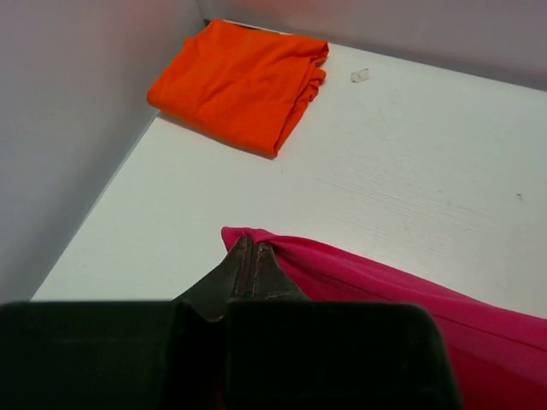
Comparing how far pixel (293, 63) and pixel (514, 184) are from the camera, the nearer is pixel (514, 184).
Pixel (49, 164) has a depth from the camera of 17.2 inches.
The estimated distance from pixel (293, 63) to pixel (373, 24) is 5.1 inches.
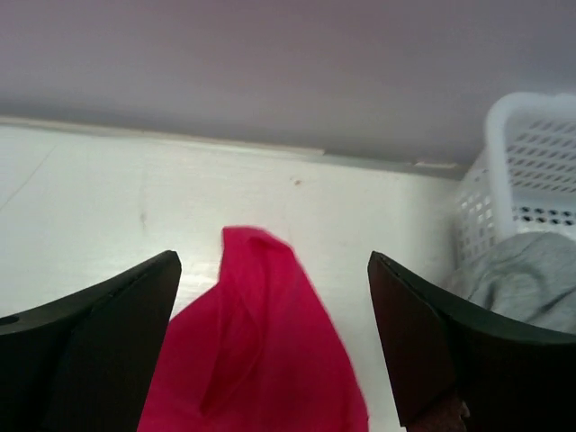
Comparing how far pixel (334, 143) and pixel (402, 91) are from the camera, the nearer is pixel (402, 91).
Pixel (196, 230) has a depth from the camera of 11.3 inches.
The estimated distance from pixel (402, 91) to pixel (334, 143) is 3.3 inches.
